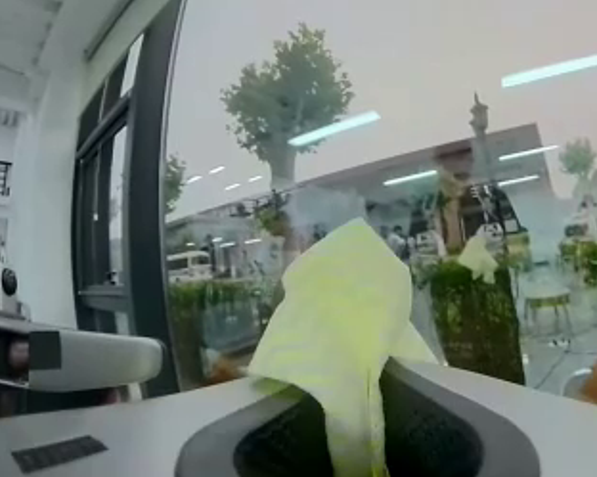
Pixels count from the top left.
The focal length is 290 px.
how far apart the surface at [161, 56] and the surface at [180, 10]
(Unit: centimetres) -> ~30.6 cm
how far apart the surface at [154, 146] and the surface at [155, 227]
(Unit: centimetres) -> ~29.5 cm
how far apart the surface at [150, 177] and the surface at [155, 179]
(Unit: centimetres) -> ~2.2 cm
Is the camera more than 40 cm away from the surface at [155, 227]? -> yes
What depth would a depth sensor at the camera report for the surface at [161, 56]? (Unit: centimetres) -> ~106.9 cm
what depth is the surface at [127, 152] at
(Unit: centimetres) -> ~98.9 cm
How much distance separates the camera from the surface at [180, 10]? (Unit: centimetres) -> ~112.9 cm
